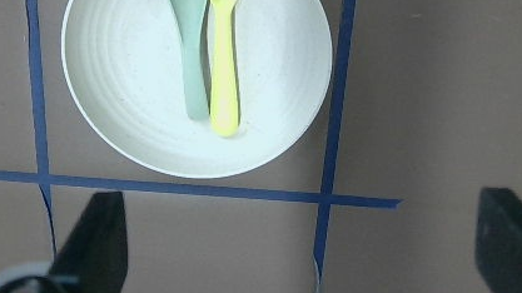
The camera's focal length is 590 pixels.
(1) Relative to the hand, does the plate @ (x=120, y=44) fall on the left or right?
Solution: left
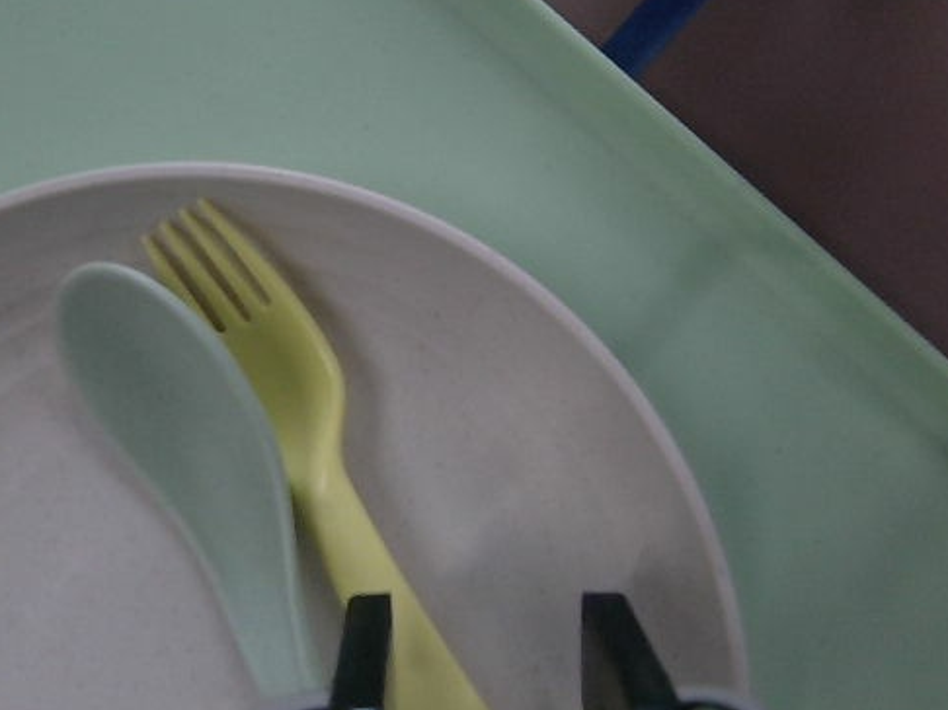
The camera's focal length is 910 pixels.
(2) Relative to the hand, does the plate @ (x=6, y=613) fall on the left or right?
Solution: left
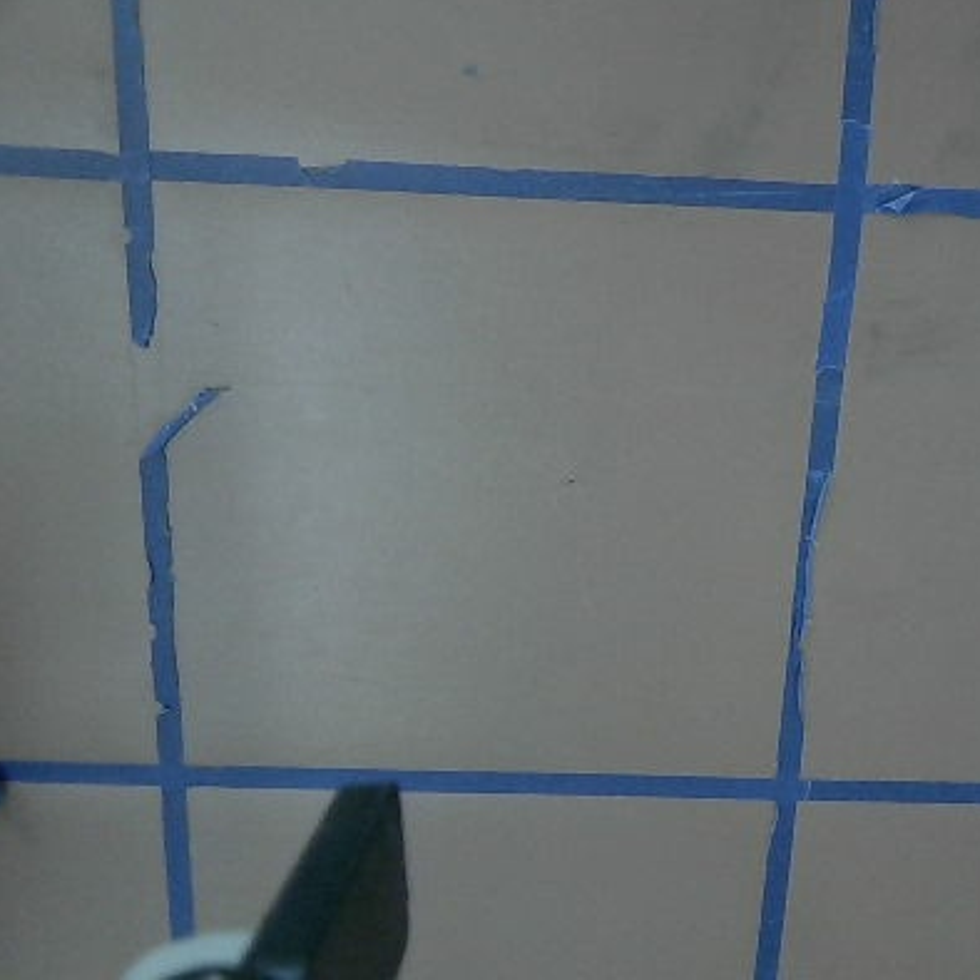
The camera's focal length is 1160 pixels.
(3) Relative to the hand, does the blue tape grid @ (x=135, y=165) fall on the left or right?
Solution: left
